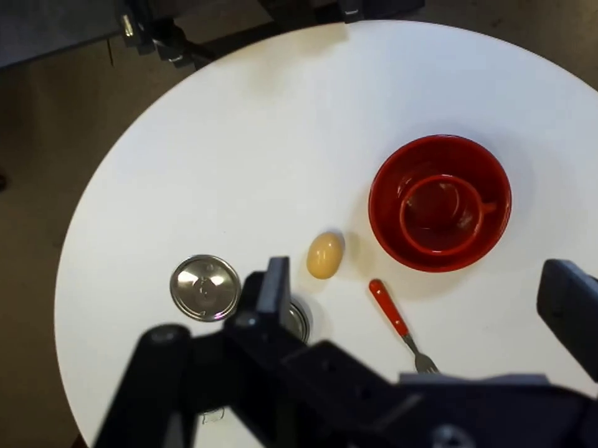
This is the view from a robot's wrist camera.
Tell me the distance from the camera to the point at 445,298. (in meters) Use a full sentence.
The camera is separated from the point at 445,298 by 0.599 metres.

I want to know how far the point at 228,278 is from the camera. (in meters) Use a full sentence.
The photo places the point at 228,278 at a depth of 0.626 metres.

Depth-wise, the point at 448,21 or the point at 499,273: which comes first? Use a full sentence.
In the depth comparison of the point at 448,21 and the point at 499,273, the closer one is the point at 499,273.

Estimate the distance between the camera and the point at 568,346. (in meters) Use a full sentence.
The point at 568,346 appears at a camera distance of 0.138 metres.

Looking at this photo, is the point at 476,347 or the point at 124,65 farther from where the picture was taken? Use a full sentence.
Ranking the point at 476,347 and the point at 124,65 by depth, the farther comes out as the point at 124,65.

